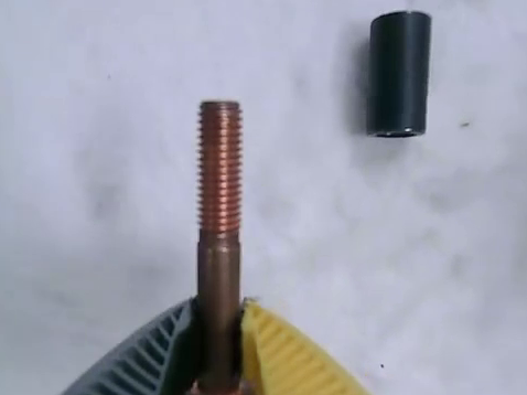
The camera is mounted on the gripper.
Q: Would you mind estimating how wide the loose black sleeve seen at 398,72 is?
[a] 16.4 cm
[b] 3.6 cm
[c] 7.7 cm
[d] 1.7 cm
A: d
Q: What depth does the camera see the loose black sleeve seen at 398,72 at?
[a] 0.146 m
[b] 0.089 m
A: a
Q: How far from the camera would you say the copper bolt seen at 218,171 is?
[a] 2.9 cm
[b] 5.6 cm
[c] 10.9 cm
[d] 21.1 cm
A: c
